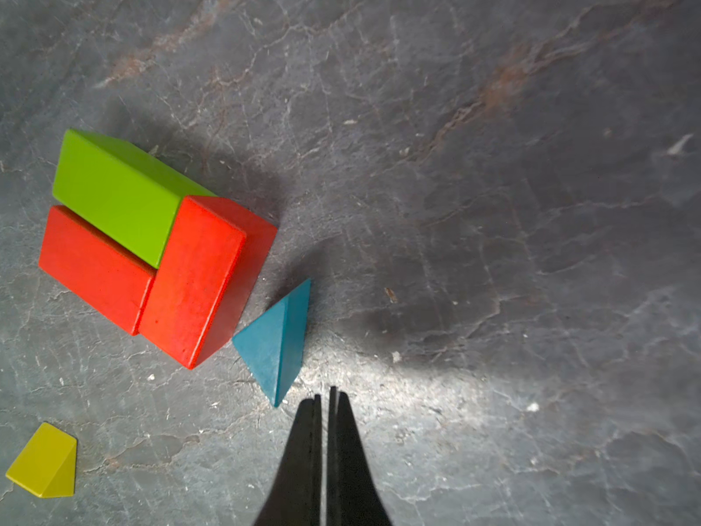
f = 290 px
The camera is separated from the blue triangle at (272, 345) by 10.6cm.
The camera is separated from the green bar at (116, 196) by 10.8cm.
The camera is separated from the red bar at (92, 268) by 11.4cm.
The camera is separated from the grey table at (539, 227) by 11.6cm.
The camera is separated from point (622, 150) by 10.9cm.
